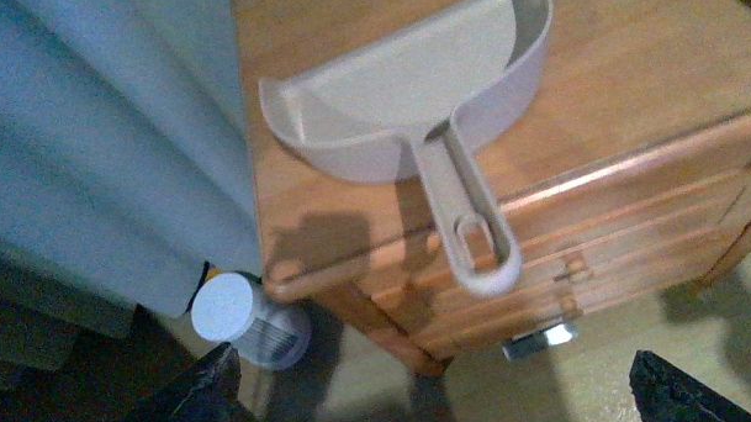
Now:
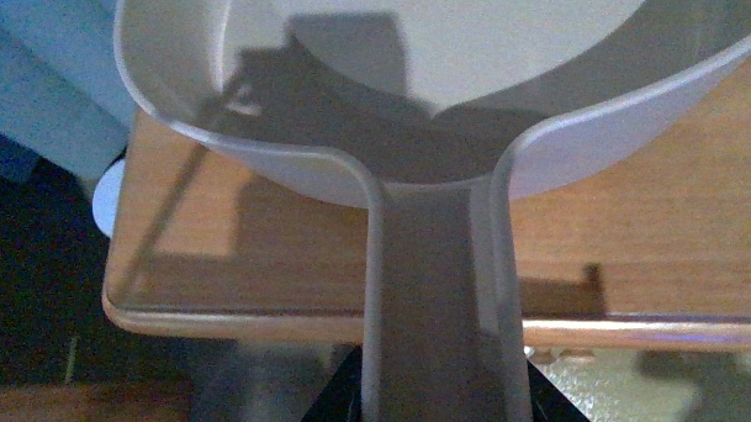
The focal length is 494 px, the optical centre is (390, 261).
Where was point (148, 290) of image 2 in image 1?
[290, 267]
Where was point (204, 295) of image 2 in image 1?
[323, 257]
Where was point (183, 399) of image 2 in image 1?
out of view
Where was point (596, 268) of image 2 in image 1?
[530, 163]
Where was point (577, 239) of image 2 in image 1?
[515, 153]
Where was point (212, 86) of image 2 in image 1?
[300, 146]
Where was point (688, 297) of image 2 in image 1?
[583, 158]
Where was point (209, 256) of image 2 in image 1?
[319, 237]
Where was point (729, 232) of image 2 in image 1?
[592, 121]
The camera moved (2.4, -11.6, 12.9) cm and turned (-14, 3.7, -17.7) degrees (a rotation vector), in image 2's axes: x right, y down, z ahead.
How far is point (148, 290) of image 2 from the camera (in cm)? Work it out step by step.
Match in image 1: (290, 267)
Lens distortion: small
Without the rotation = (290, 267) rotated by (14, -3.7, 17.7) degrees = (275, 107)
Disparity in y = 107 - 290 = -183 px
Pixels from centre = 107 - 261 = -154 px
Depth = (focal length * move down - pixels from centre * move ahead) / disparity = (494 * (-11.6) - (-154) * 12.9) / (-183) = (-5730.4 - (-1986.6)) / (-183) = -3743.8 / (-183) = 20.5 cm
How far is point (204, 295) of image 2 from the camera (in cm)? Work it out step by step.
Match in image 1: (323, 257)
Lens distortion: small
Without the rotation = (323, 257) rotated by (14, -3.7, 17.7) degrees = (311, 108)
Disparity in y = 108 - 295 = -187 px
Pixels from centre = 108 - 261 = -153 px
Depth = (focal length * move down - pixels from centre * move ahead) / disparity = (494 * (-11.6) - (-153) * 12.9) / (-187) = (-5730.4 - (-1973.7)) / (-187) = -3756.7 / (-187) = 20.1 cm
